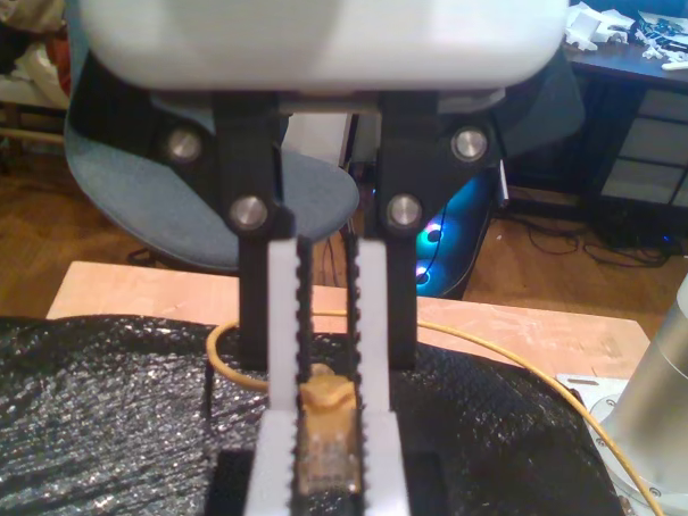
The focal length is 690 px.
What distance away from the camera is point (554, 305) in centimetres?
235.0

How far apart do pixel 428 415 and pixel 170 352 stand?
0.185 metres

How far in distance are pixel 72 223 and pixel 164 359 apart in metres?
1.892

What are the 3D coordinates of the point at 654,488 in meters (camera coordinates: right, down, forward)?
(0.240, 0.178, 0.537)

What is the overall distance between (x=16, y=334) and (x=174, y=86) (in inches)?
16.41

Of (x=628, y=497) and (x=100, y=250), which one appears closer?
(x=628, y=497)

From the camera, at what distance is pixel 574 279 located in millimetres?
2514

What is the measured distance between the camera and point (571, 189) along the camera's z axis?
296.0cm

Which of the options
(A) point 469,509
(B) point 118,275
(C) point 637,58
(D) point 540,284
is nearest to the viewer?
(A) point 469,509

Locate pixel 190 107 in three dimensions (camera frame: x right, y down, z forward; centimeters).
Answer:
(-2.9, -2.8, 13.0)

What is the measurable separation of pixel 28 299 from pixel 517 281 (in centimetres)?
155.7

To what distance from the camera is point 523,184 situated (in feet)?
9.834

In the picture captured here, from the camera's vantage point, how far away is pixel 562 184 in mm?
2967

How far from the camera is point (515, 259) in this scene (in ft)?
8.375

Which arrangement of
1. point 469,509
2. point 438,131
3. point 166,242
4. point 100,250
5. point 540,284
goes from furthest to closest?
point 540,284, point 100,250, point 166,242, point 469,509, point 438,131

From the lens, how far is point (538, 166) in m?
2.945

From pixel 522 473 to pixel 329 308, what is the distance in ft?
0.896

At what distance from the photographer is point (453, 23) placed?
0.354 feet

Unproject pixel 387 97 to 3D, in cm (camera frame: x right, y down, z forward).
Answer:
(0.8, -3.0, 12.8)

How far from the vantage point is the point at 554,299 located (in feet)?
7.795

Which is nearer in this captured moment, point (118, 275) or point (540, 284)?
point (118, 275)

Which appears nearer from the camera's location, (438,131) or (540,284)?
(438,131)

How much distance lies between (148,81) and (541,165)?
2983 mm
